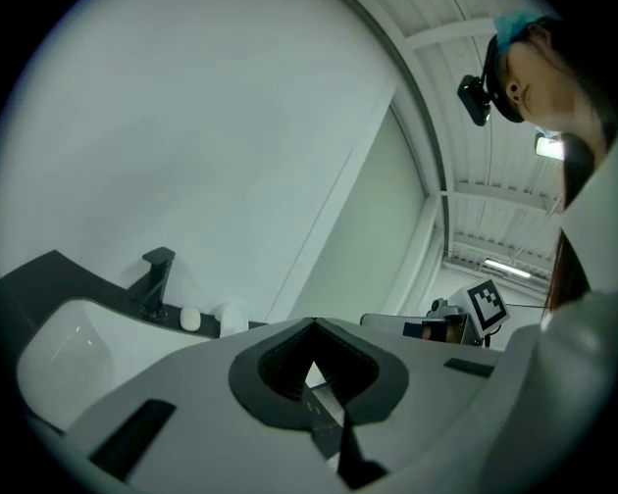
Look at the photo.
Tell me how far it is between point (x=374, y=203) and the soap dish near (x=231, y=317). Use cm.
104
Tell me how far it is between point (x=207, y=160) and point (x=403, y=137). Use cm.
160
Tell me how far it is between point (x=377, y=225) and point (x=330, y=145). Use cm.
77
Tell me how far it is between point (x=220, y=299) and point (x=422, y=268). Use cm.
311
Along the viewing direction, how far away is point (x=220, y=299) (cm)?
40
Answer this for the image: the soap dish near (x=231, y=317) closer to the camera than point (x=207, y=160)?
no
